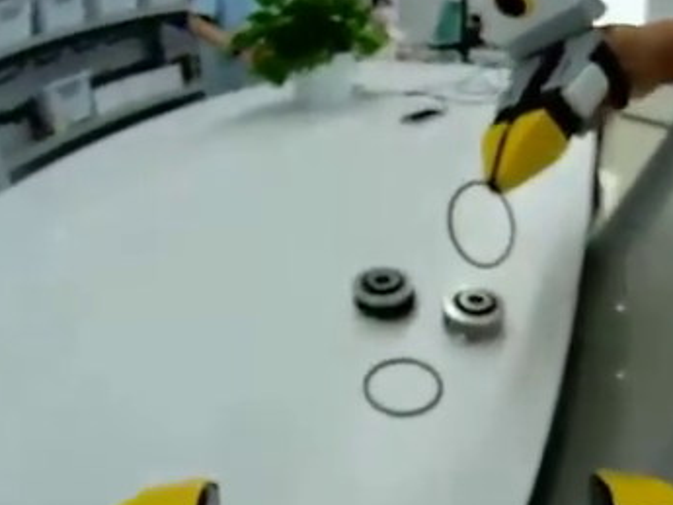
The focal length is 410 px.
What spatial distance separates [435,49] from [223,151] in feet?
5.576

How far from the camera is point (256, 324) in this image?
28.5 cm

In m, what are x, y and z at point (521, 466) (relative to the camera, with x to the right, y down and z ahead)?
(0.088, 0.104, 0.168)

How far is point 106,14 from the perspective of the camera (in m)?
1.706

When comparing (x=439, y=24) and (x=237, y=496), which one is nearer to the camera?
(x=237, y=496)

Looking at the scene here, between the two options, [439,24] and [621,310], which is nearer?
[621,310]

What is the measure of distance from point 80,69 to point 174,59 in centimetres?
73.2

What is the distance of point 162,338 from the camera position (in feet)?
0.918

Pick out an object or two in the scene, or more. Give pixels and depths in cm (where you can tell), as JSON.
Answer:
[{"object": "wheels", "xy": [383, 291], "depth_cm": 27.3}, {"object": "loose ring", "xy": [367, 385]}]

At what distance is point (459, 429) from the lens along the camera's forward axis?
193 mm

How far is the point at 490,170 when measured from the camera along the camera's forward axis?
0.676 ft

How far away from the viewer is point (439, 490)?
165 mm

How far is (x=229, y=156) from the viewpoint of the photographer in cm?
65.0

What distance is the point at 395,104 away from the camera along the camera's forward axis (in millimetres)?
918

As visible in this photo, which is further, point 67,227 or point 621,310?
point 67,227

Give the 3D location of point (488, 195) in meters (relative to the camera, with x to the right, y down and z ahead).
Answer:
(0.167, -0.065, 0.438)

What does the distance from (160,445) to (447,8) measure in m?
2.263

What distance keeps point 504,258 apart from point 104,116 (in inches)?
94.34
